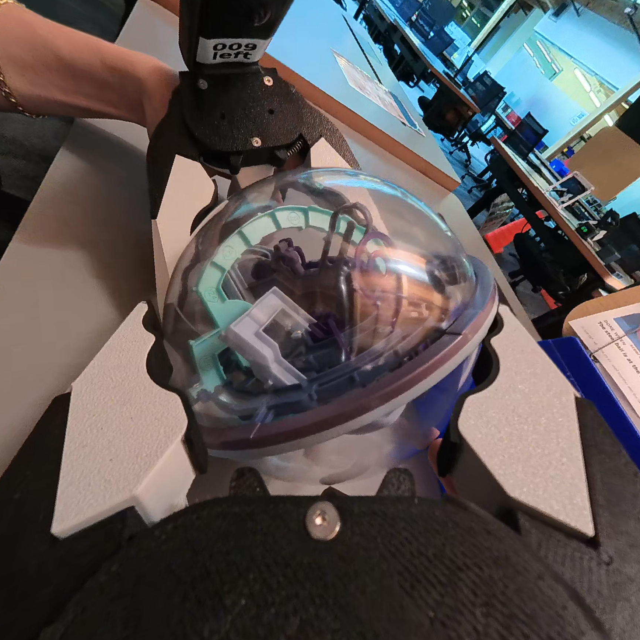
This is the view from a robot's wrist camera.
Is the point at [72, 295] at less than 8.9 centimetres from the camera? (Y/N)
N
Camera-to-point at [612, 390] range, in centimetres? Tell me briefly.
About 32.0 centimetres.
How far is the point at [214, 221] from where the picture was taken, in centimetres? Tell me briefly.
That's 13.2 centimetres.
camera to the point at [163, 232] distance pls
Measure in centimetres. Tell me briefly.
The depth is 16.5 centimetres.
So how far away from us is the point at [292, 388] in this picture, in centimetres? Tell me briefly.
Depth: 9.6 centimetres.
I want to know how far the point at [388, 417] is from the camera. Measure in centimetres. Tell me briefly.
It's roughly 10.4 centimetres from the lens.
Would the point at [407, 366] be more than 11 centimetres from the camera in this shot? (Y/N)
N
